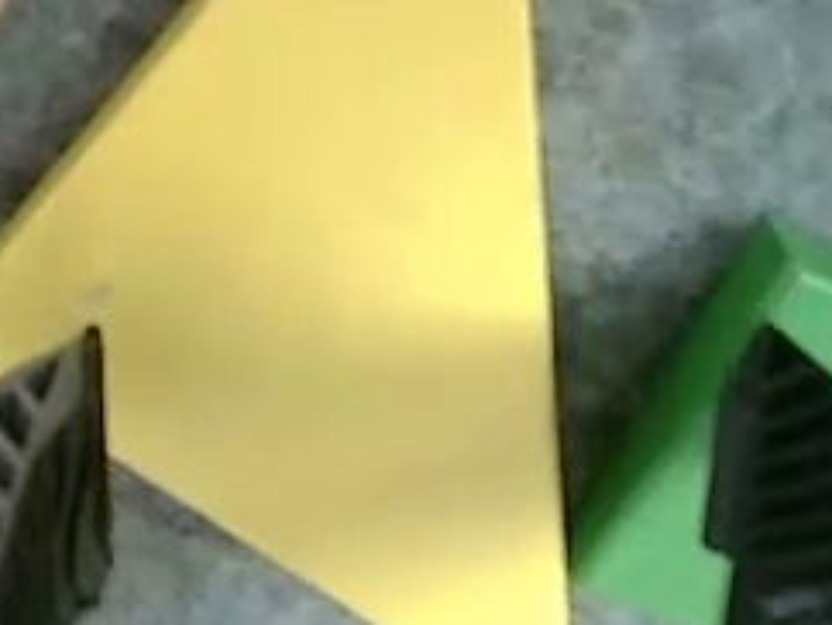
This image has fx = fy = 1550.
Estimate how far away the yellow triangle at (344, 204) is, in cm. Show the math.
Actual size: about 4.4 cm
Opposite edges: (12, 225), (540, 193)
Apparent size = sqrt((540 - 12)^2 + (225 - 193)^2) = 529 px
Depth = focal length * actual size / apparent size = 1550 * 4.4 / 529 = 12.9 cm
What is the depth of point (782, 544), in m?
0.095
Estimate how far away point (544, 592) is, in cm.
14.4
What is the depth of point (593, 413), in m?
0.145
